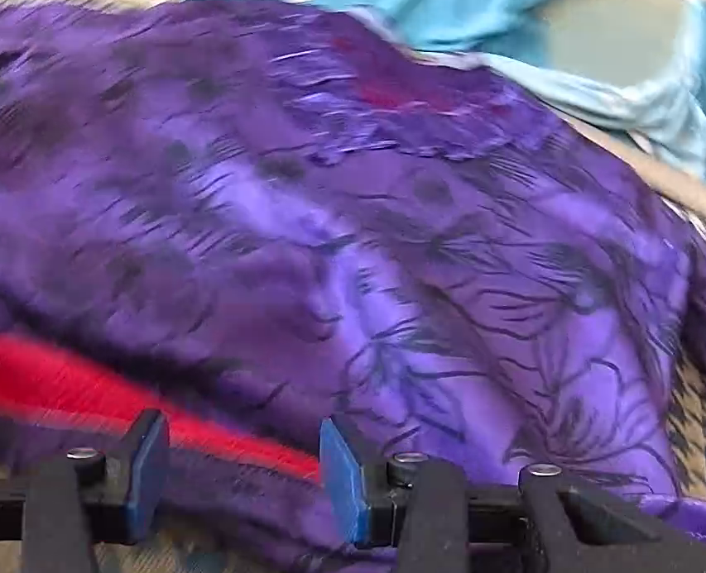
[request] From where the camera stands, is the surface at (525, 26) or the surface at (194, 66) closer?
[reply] the surface at (194, 66)
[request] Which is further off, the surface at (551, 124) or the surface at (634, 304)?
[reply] the surface at (551, 124)
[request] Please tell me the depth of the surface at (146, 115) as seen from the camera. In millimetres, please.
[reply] about 370 mm
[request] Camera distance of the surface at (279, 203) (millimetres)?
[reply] about 304 mm
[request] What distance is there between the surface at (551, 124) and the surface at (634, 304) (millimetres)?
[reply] about 198 mm
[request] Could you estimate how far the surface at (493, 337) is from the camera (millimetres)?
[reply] about 276 mm
